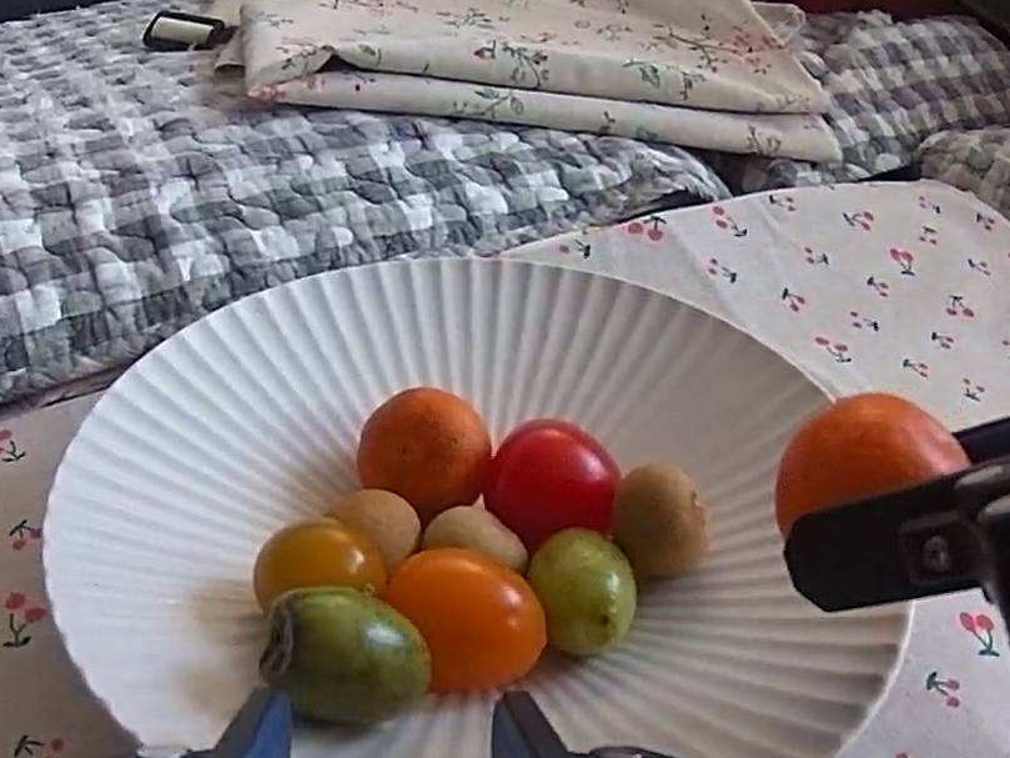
<question>Judging by the image, how wide do you think the green fruit @ column 341, row 653 is? Use cm. No need to be exact. Say it as you would aloud.</question>
<answer>Three centimetres</answer>
<question>I need the width of the red tomato @ column 549, row 478. Use cm. No need to be exact. Say it as you would aloud.</question>
<answer>Three centimetres</answer>
<question>Depth-wise, which is further back, the green fruit @ column 341, row 653 or the red tomato @ column 549, row 478?</question>
<answer>The red tomato</answer>
<question>how far away is the white ribbed bowl from the camera in this shot
Use cm. No need to be exact. Say it as you would aloud.</question>
<answer>Twenty-six centimetres</answer>
